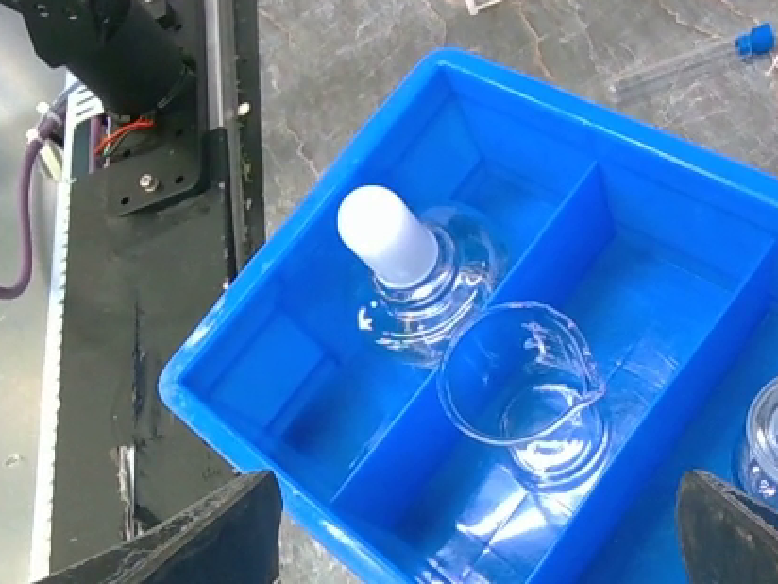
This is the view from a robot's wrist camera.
Query: Suppose the small blue cap at pixel (760, 40) stays put and the gripper edges right from the camera's view. Does the gap between them shrink? Return JSON.
Result: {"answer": "yes"}
Query: False or true: from the camera, it is false that the white squeeze bottle at pixel (437, 263) is left of the small blue cap at pixel (760, 40)? Return JSON.
Result: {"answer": "false"}
Query: To set a cup down right next to the tray at pixel (709, 276), which side of the image should it go on, left or right? Return JSON.
Result: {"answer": "right"}
